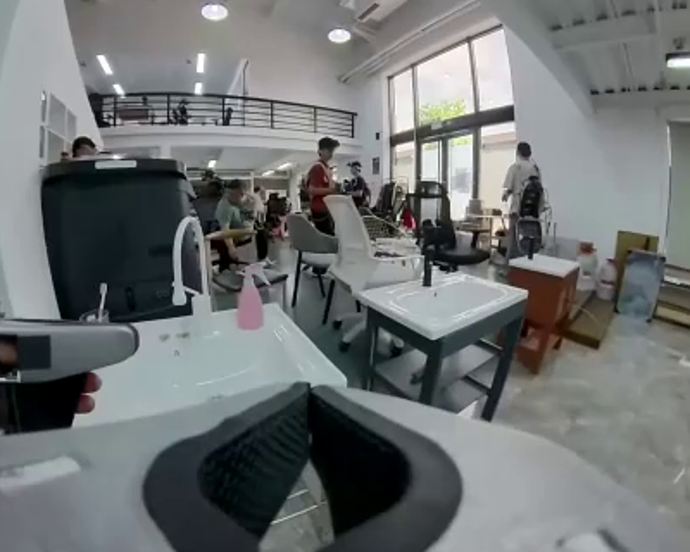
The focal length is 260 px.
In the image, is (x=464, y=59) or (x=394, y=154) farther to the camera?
(x=394, y=154)

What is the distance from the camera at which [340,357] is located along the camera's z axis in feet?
4.848

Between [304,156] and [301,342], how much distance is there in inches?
276.81

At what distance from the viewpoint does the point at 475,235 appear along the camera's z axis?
7.919 feet

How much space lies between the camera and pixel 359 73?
5997 millimetres

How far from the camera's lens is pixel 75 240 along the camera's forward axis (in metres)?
0.567

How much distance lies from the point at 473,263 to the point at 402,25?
590.0 cm

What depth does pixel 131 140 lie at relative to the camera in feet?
13.642

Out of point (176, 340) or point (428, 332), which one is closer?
point (176, 340)

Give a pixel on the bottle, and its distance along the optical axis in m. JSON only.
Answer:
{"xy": [252, 301], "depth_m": 0.760}

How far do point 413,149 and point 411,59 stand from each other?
2.213 m

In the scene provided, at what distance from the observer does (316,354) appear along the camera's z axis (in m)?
0.639

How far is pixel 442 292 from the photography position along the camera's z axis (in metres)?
1.190

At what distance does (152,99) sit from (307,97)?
13.163 ft

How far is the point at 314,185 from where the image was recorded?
2686 mm

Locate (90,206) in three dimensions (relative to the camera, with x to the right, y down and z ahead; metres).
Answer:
(-0.800, -0.215, 0.578)

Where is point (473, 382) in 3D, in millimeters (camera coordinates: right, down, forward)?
(766, 625, 1456)

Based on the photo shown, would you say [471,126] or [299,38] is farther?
[299,38]
